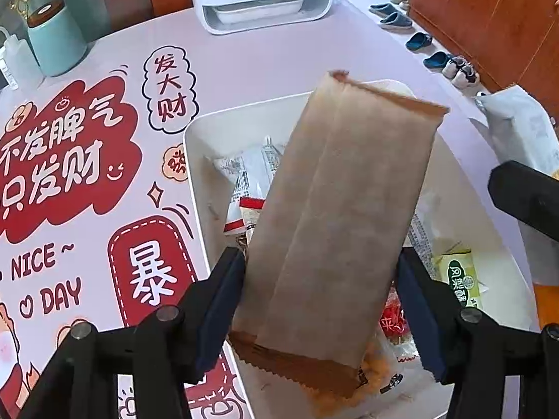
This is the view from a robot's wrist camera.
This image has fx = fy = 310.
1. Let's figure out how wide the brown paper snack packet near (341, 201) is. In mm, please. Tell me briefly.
roughly 50 mm
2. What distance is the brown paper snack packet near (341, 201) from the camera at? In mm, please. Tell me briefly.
Roughly 106 mm.
